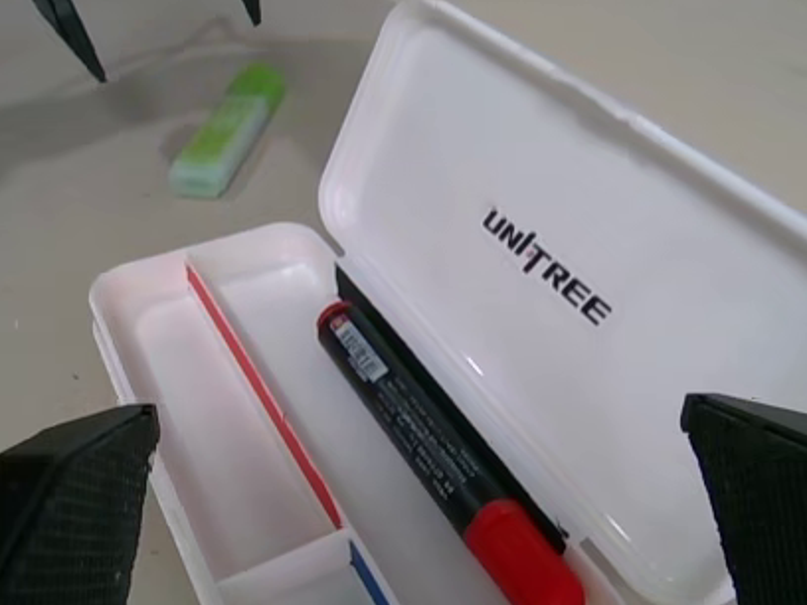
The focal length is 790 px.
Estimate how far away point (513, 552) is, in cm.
19.8
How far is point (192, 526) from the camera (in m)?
0.215
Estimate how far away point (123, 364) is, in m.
0.257
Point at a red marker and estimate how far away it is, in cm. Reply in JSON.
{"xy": [449, 469], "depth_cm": 21.7}
